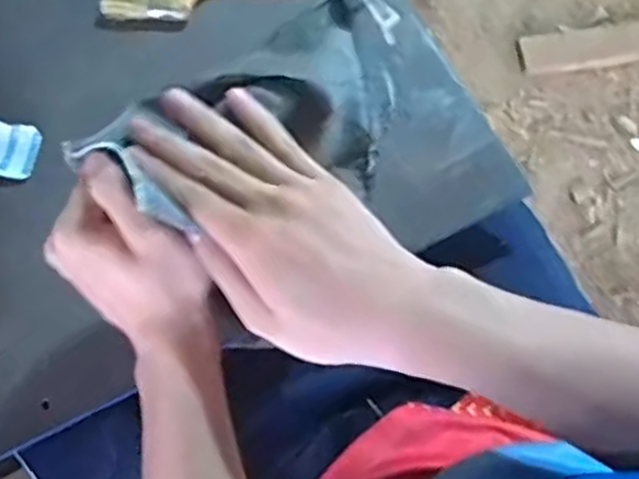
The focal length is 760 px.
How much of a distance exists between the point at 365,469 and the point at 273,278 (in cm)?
17.0

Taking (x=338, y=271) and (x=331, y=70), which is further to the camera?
(x=331, y=70)

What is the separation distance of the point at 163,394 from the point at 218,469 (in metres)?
0.048

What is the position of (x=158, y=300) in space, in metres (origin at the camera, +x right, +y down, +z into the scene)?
(-0.084, 0.032, 0.391)

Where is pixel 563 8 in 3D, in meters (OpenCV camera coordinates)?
(0.475, -0.454, 1.527)

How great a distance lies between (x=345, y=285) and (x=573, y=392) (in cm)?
11.6

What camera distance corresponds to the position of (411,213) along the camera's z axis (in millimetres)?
553

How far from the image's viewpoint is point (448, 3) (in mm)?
1520

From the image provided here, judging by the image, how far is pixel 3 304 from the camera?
0.529m

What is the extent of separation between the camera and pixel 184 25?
58.9cm

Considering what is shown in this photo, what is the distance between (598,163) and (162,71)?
103.5 cm

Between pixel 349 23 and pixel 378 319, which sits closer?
pixel 378 319

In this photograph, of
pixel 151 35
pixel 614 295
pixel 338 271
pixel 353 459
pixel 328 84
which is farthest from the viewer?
pixel 614 295

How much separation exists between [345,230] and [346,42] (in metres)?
0.117

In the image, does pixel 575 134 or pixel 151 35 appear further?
pixel 575 134

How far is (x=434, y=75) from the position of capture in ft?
1.962

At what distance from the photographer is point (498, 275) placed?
1.951 feet

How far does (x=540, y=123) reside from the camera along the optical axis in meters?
1.433

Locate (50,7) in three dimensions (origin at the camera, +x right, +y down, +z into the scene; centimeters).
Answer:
(-21.6, -18.8, 58.7)

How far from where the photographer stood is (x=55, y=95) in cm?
56.9

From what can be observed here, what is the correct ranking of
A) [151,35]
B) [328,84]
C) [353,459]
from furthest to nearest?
[151,35]
[353,459]
[328,84]

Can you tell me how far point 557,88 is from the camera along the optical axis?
1453 mm

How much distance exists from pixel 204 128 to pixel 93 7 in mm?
252
